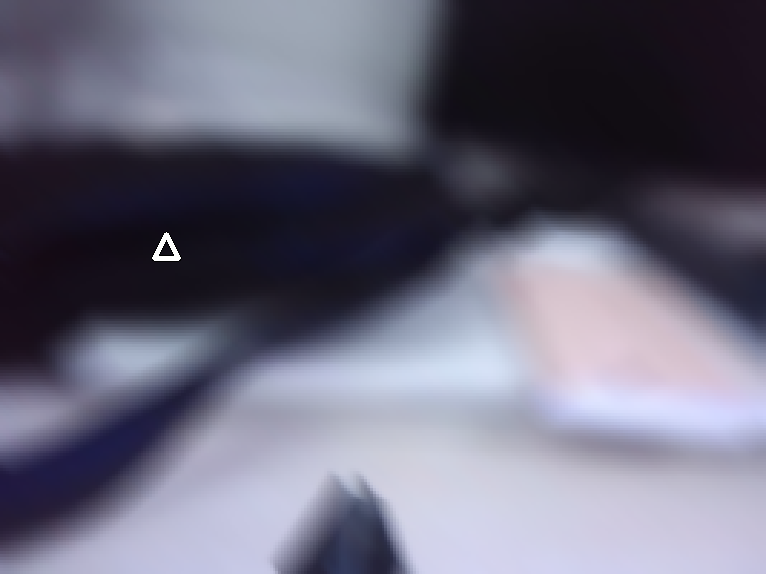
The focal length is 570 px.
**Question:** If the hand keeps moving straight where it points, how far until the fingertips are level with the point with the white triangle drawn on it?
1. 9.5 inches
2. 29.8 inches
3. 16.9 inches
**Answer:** 1

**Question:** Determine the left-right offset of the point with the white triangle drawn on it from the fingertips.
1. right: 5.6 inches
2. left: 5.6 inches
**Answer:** 2

